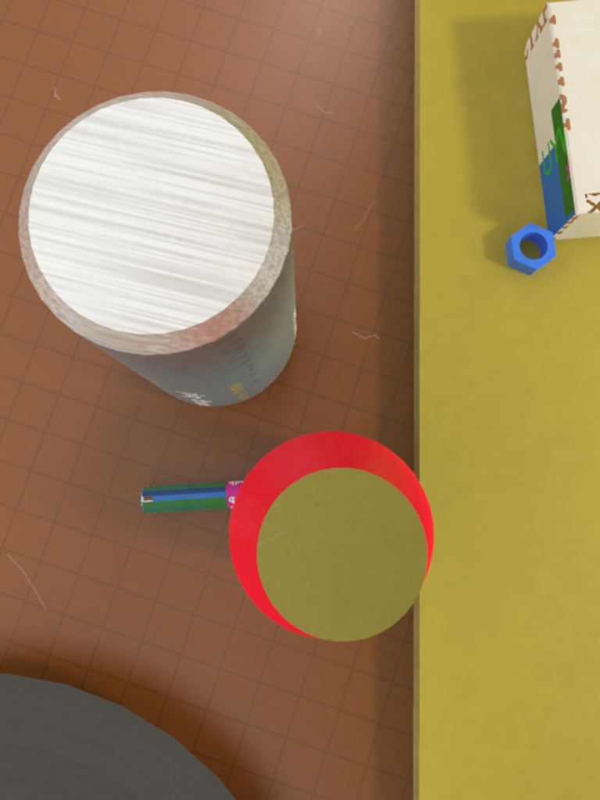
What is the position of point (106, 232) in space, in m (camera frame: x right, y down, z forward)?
(-0.045, -0.039, 0.164)

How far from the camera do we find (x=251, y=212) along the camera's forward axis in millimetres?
164

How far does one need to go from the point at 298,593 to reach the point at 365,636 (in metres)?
0.014

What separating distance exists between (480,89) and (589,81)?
45 mm

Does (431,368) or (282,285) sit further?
(431,368)

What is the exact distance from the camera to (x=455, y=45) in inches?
11.20

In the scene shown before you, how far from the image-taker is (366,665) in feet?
0.884

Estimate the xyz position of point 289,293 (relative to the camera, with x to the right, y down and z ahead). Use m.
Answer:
(-0.003, -0.031, 0.201)

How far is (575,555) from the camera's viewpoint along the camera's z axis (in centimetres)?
26.0

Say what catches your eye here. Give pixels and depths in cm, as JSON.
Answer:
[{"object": "battery", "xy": [189, 497], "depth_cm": 26.7}, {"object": "can", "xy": [166, 244], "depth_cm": 16.3}]

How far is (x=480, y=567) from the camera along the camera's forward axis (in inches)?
10.24

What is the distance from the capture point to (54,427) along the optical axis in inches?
11.06

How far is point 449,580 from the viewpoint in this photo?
10.22 inches

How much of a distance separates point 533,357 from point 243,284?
150mm

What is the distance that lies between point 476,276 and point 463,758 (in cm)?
18.0

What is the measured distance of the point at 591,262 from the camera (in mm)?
274

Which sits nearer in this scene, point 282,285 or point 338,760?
point 282,285

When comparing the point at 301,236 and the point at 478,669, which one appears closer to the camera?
the point at 478,669
